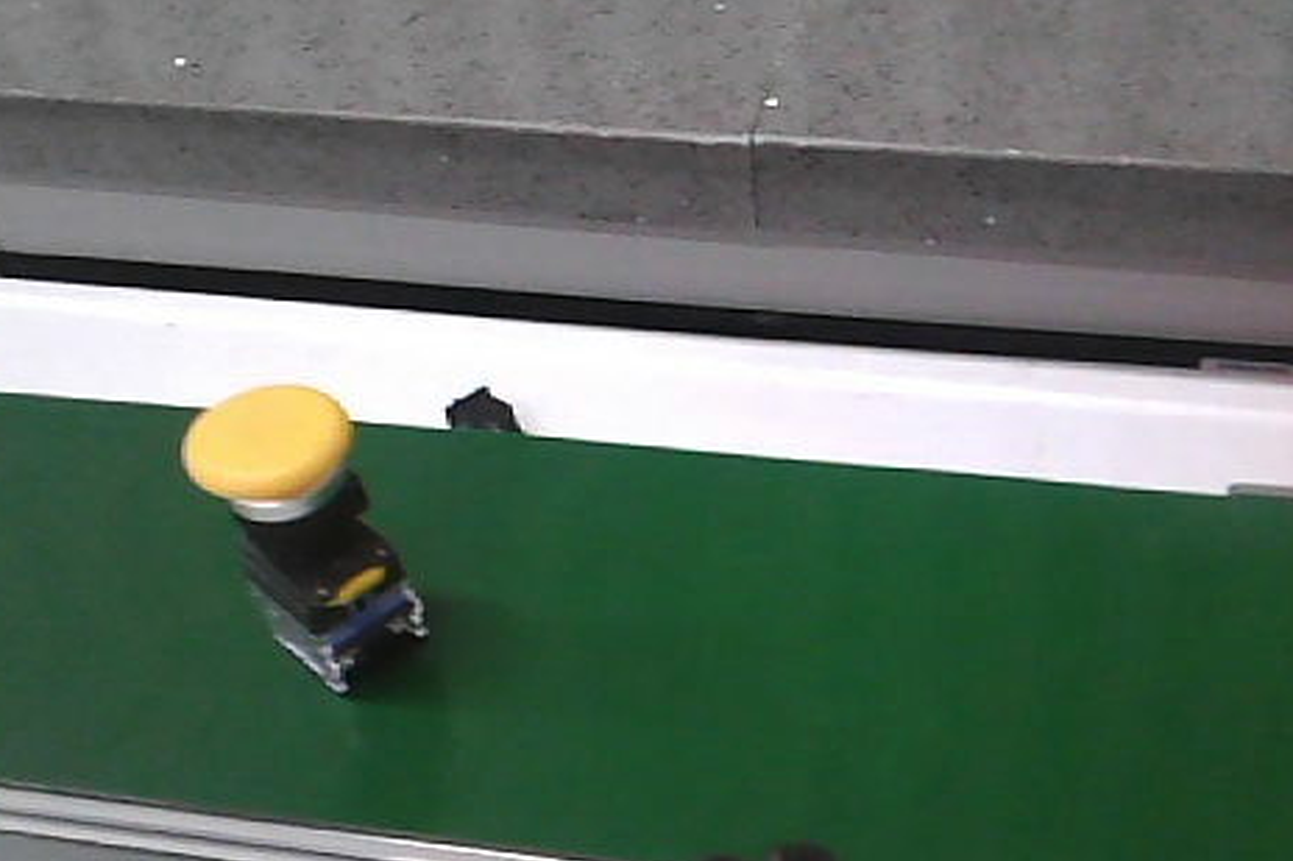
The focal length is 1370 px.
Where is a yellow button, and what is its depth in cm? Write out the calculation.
Location: (271, 441)
Endpoints: (185, 443), (349, 443)
Size in the image = 349 - 185 = 164 px
Physical size ≈ 3.7 cm
Depth = focal length × physical size / size in the image = 1370 × 3.7 / 164 = 30.9 cm
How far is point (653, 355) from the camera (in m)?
0.56
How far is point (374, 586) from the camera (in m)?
0.34
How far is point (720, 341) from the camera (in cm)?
56.9
